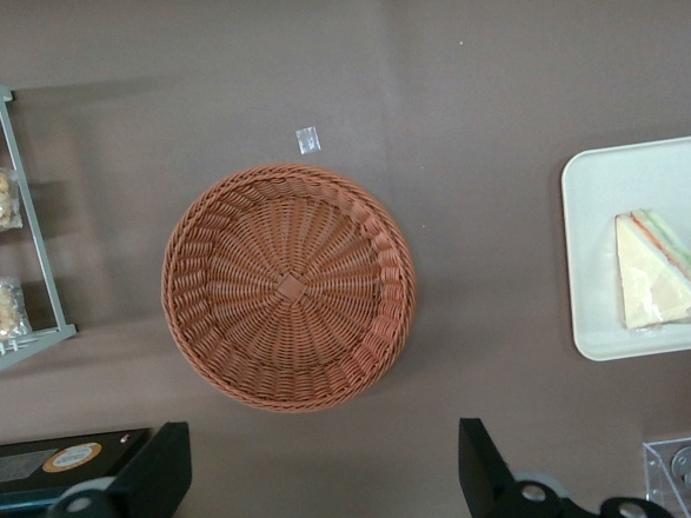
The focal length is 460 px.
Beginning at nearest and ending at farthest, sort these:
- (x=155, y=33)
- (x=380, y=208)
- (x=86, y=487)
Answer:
(x=86, y=487)
(x=380, y=208)
(x=155, y=33)

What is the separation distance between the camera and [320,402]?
541mm

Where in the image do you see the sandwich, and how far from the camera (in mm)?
(664,287), 539 mm

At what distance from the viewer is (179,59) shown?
0.548 m

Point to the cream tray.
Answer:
(599, 205)

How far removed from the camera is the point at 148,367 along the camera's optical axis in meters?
0.602

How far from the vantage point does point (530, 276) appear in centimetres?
56.6

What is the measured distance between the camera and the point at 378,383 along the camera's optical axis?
592 mm

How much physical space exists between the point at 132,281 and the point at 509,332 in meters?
0.485

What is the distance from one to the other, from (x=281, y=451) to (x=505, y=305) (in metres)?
0.352

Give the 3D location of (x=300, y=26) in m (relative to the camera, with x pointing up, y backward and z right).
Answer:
(0.274, -0.537, -0.052)

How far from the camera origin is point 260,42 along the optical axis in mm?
542

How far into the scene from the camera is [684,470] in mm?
561

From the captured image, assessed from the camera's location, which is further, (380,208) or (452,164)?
(452,164)

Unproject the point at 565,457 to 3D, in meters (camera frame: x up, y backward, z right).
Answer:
(-0.264, -0.596, 0.293)

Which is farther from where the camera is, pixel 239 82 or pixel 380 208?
pixel 239 82

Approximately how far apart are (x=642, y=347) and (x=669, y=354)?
38mm

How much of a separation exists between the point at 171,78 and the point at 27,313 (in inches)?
13.95

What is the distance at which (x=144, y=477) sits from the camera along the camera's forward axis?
11.5cm

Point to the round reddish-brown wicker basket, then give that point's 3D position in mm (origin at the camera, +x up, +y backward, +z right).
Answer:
(288, 287), at (-36, -570, -70)
